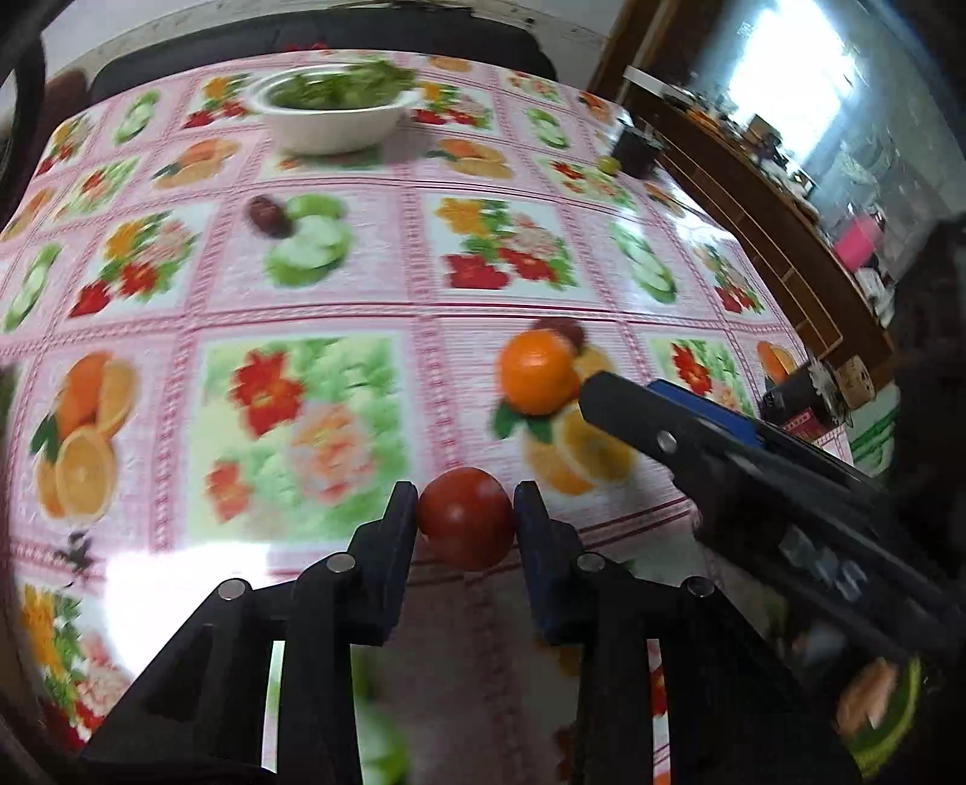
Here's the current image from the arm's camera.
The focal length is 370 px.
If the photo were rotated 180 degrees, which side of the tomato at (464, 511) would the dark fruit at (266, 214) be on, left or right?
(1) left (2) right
(2)
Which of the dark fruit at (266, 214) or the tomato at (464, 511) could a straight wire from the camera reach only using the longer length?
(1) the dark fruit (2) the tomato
(1)
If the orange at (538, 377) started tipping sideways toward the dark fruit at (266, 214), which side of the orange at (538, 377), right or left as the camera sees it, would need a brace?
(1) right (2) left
(2)
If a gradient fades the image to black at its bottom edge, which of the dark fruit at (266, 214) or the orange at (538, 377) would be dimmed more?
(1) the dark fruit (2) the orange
(2)
